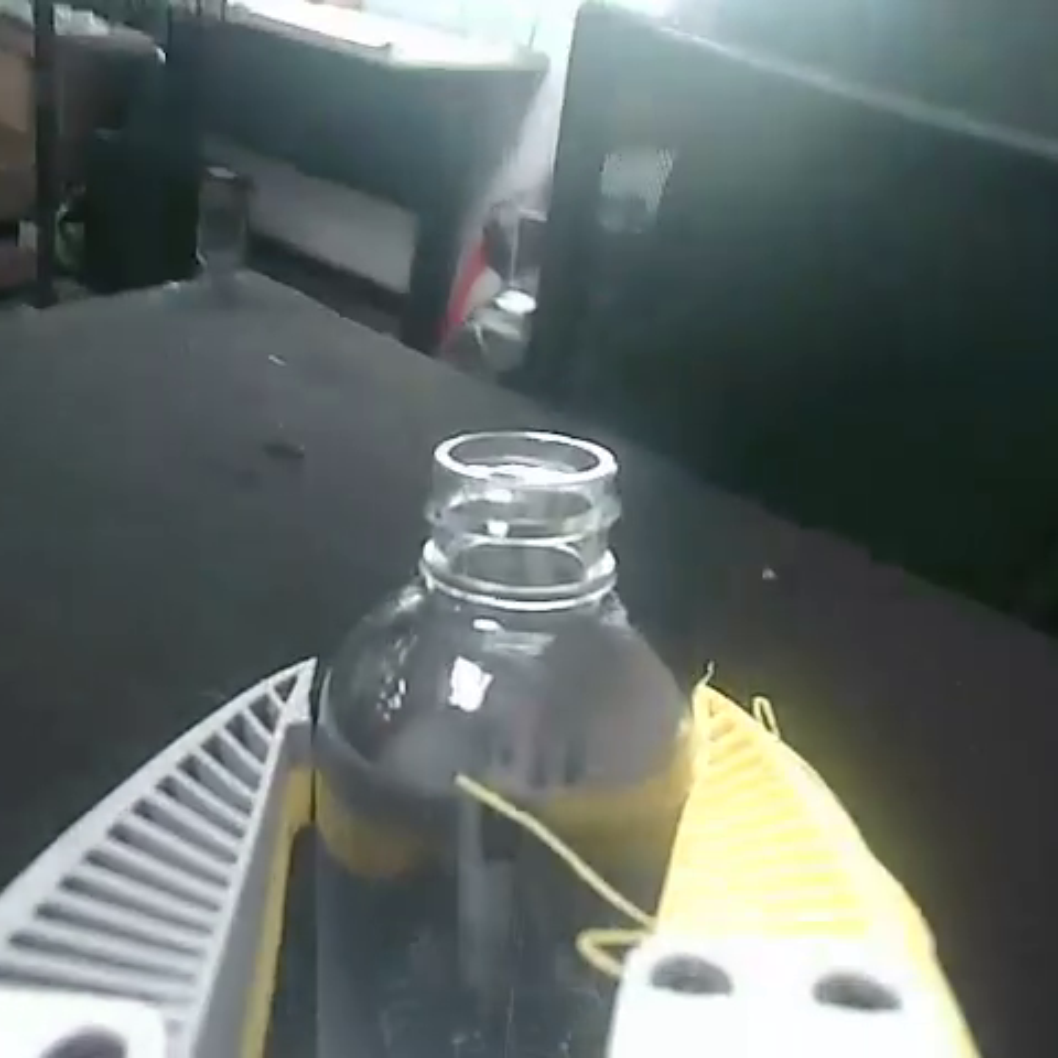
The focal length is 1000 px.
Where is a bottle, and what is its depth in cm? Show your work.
Pixel: (503, 673)
Edge pixels: (316, 745), (686, 745)
Size in the image = 686 - 316 = 370 px
Actual size: about 4.1 cm
Distance from the camera = focal length * actual size / size in the image = 1000 * 4.1 / 370 = 11.1 cm
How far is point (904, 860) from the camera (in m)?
0.28
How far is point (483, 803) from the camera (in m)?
0.10
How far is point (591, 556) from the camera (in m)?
0.11
